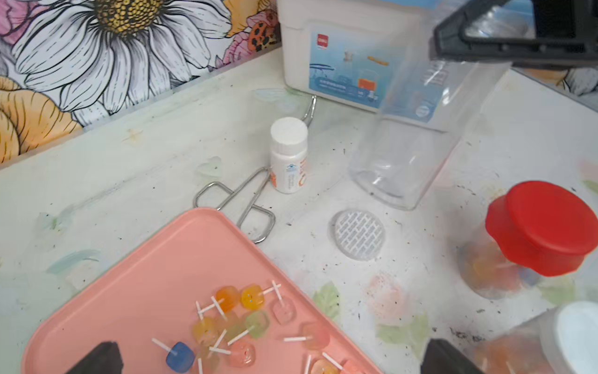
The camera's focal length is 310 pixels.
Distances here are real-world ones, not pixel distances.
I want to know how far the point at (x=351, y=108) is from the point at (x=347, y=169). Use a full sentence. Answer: The distance from the point at (x=351, y=108) to the point at (x=347, y=169) is 12.0 cm.
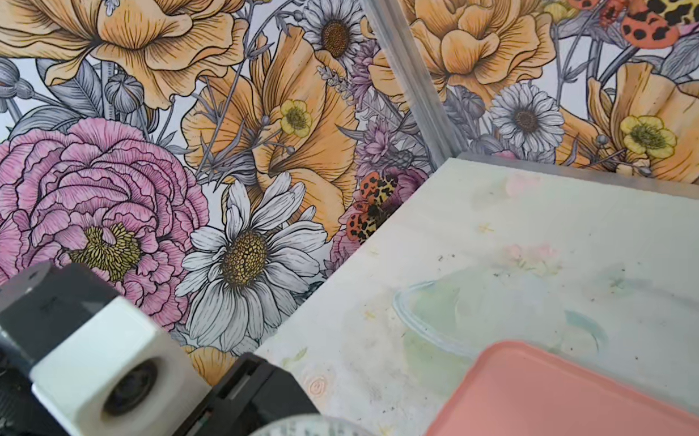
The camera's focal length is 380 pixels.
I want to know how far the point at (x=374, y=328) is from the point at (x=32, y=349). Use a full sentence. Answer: The distance from the point at (x=374, y=328) to the point at (x=32, y=349) is 51.9 cm.
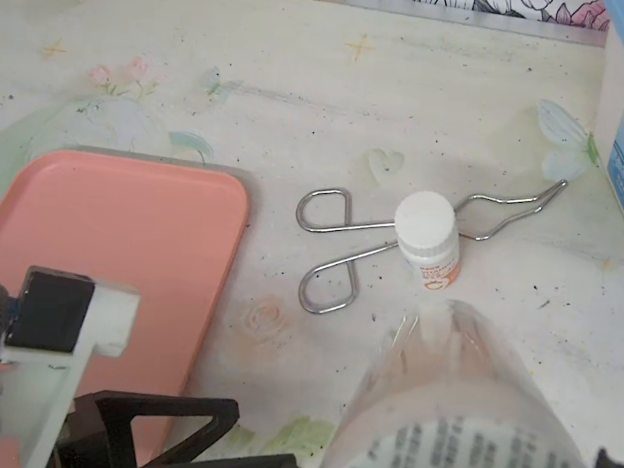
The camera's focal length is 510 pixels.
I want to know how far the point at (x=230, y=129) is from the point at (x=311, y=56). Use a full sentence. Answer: The distance from the point at (x=230, y=129) to the point at (x=311, y=56) is 10.9 cm.
